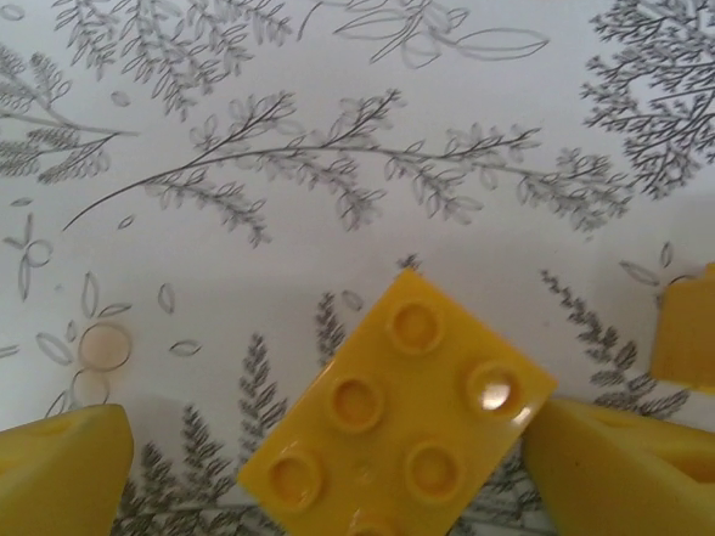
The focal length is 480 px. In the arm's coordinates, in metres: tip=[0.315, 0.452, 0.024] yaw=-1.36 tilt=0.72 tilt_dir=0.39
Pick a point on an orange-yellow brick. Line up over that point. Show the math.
Orange-yellow brick: at (405, 428)
Where the gripper would land: (335, 424)
Error right in the image ≈ 0.015 m
Error up in the image ≈ 0.001 m
Image right, in the arm's axes = (cos(yaw), sin(yaw)) = (cos(-1.36), sin(-1.36)) = (0.209, -0.978)
Image up, in the arm's axes = (-sin(yaw), cos(yaw)) = (0.978, 0.209)
Move = error right × image right + error up × image up = 0.015 × (0.209, -0.978) + 0.001 × (0.978, 0.209) = (0.004, -0.014) m
New position = tip + move = (0.315, 0.452) + (0.004, -0.014) = (0.319, 0.438) m
Distance to move = √(0.004² + (-0.014)²) = 0.015 m
Lined up before the move (within 0.02 m)? 0.015 < 0.02, so yes
